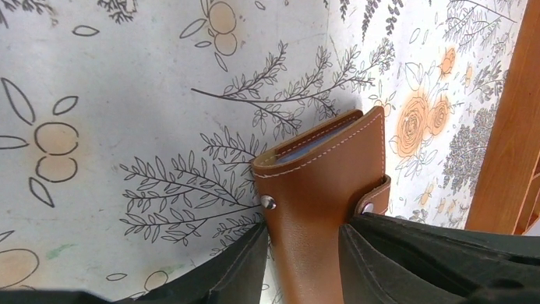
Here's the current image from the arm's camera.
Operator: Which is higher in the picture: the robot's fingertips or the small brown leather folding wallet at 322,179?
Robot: the small brown leather folding wallet at 322,179
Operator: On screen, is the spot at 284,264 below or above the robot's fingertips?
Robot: below
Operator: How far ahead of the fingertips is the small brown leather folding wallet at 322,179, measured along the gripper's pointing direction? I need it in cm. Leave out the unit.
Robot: 1.3
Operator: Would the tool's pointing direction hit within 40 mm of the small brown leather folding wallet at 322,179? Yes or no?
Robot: yes
